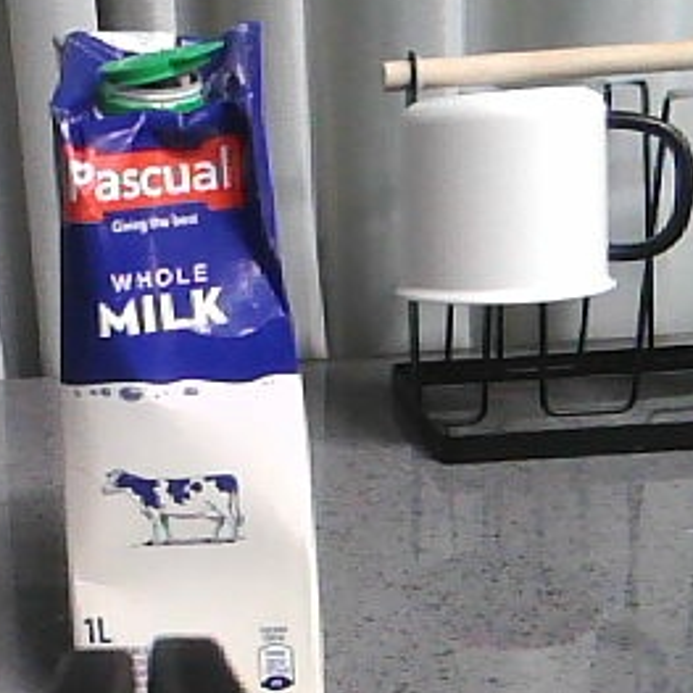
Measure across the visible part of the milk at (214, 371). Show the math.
Physical size ≈ 6.7 cm
Edge pixels: (63, 380), (302, 366)
Size in pixels = √((302 - 63)² + (380 - 366)²) = 239 px
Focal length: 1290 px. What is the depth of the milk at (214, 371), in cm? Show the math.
Depth = focal length · physical size / size in pixels = 1290 · 6.7 / 239 = 36.2 cm
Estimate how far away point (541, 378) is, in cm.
68.3
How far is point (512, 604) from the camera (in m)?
0.453
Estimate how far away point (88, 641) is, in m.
0.385
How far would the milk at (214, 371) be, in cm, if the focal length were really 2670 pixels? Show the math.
Depth = focal length · physical size / size in pixels = 2670 · 6.7 / 239 = 74.8 cm
